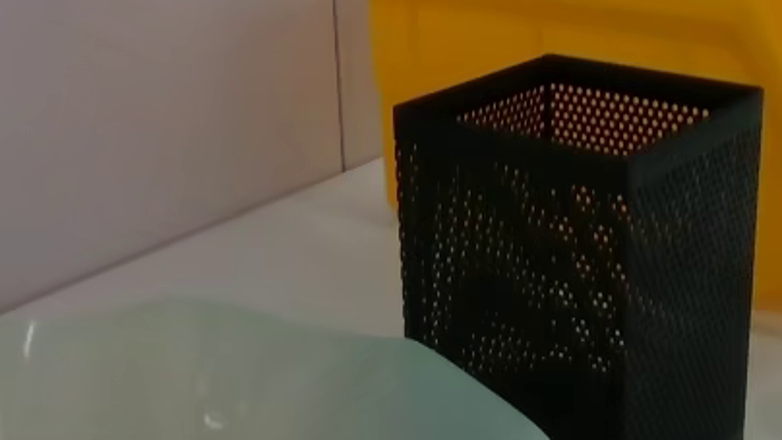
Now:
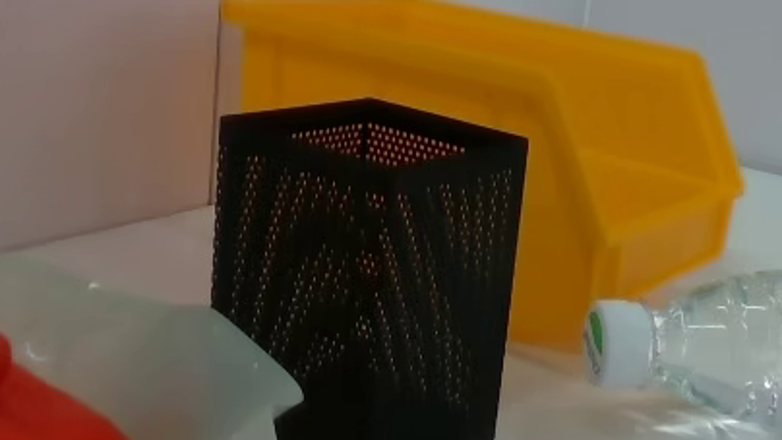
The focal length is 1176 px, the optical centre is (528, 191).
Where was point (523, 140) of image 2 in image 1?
[759, 91]
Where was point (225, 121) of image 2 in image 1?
[398, 110]
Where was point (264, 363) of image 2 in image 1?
[496, 409]
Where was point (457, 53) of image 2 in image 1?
out of view
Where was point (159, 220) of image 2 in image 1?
[297, 198]
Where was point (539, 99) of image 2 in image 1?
[739, 27]
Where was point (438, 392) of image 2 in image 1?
[687, 405]
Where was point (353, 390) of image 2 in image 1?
[597, 423]
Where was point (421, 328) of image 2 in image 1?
[666, 338]
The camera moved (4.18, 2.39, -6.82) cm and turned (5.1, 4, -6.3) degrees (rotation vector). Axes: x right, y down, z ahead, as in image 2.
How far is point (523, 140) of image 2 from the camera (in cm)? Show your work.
Match in image 1: (759, 91)
Lens distortion: small
Corrected for the turn = (759, 91) rotated by (-5.1, -4, 6.3) degrees = (678, 217)
Disparity in x = 678 - 523 = 155 px
Pixels from centre = 678 - 528 = 150 px
Depth = (focal length × move right - pixels from centre × move ahead) / disparity = (1176 × 4.18 - 150 × (-6.82)) / 155 = (4915.68 - (-1023)) / 155 = 5938.68 / 155 = 38.3 cm
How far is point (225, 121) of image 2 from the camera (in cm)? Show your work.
Match in image 1: (398, 110)
Lens distortion: small
Corrected for the turn = (398, 110) rotated by (-5.1, -4, 6.3) degrees = (319, 196)
Disparity in x = 319 - 225 = 94 px
Pixels from centre = 319 - 528 = -209 px
Depth = (focal length × move right - pixels from centre × move ahead) / disparity = (1176 × 4.18 - (-209) × (-6.82)) / 94 = (4915.68 - 1425.38) / 94 = 3490.3 / 94 = 37.1 cm
